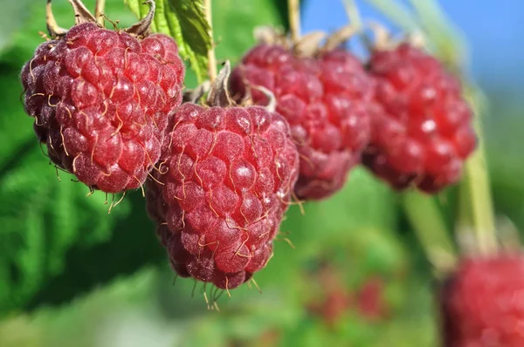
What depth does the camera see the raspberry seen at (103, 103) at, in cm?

Depth: 13.6 centimeters.

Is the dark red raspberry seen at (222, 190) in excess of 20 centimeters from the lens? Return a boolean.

False

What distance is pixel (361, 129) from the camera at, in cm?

The depth is 18.0 centimeters.

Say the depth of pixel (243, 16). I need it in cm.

20.7 centimeters from the camera.

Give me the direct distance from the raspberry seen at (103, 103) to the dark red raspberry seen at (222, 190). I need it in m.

It comes to 0.020 meters.

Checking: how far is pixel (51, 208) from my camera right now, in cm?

Roughly 20.6 centimeters.

